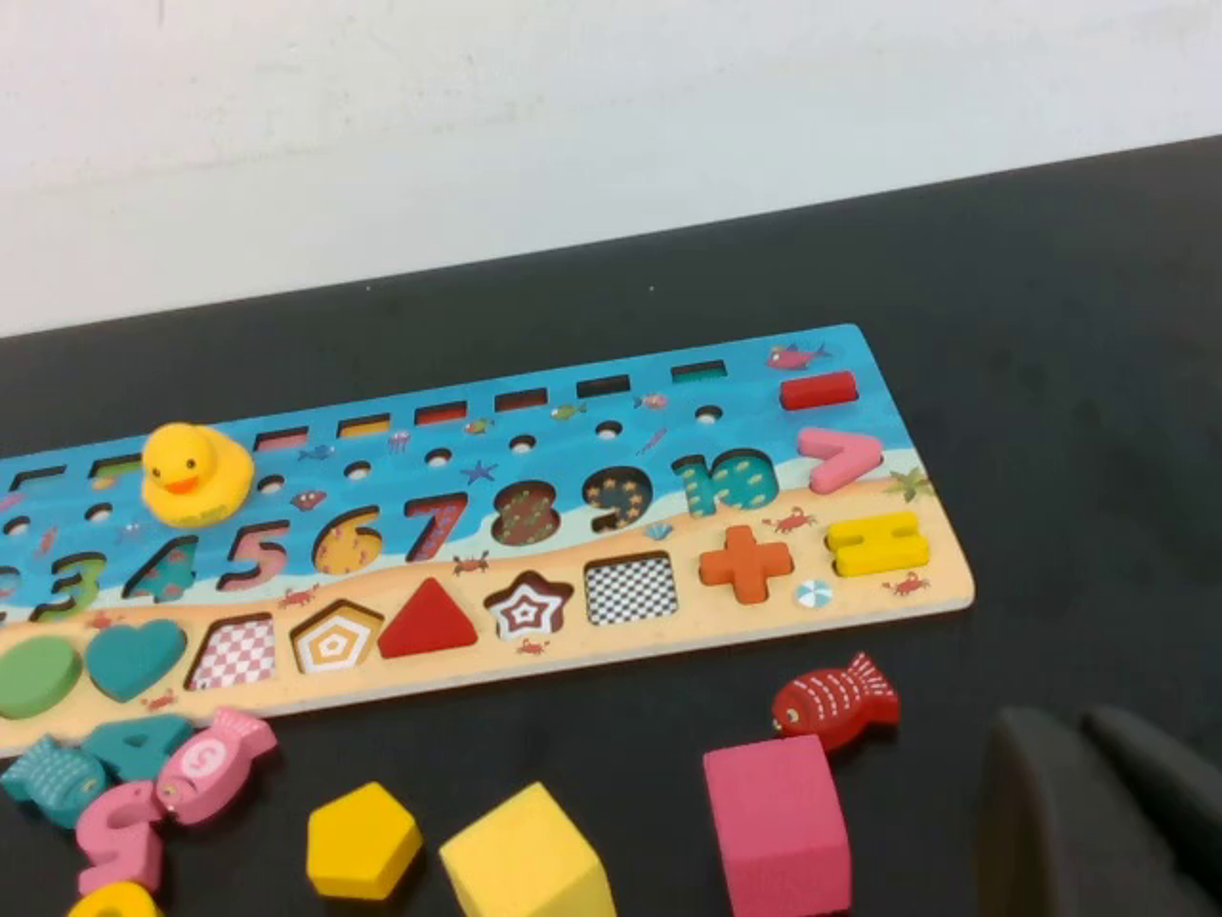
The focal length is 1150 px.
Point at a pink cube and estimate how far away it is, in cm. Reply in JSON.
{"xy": [776, 828], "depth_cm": 30.0}
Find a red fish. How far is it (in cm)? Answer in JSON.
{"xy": [835, 700], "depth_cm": 36.9}
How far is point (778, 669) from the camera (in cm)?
39.8
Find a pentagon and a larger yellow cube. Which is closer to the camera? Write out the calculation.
Pentagon: at (363, 839), depth ≈ 35.3 cm
Larger yellow cube: at (526, 862), depth ≈ 31.3 cm
Depths: 31.3 < 35.3
Closer to the camera: larger yellow cube
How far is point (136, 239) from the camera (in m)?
0.664
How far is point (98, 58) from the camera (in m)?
0.596
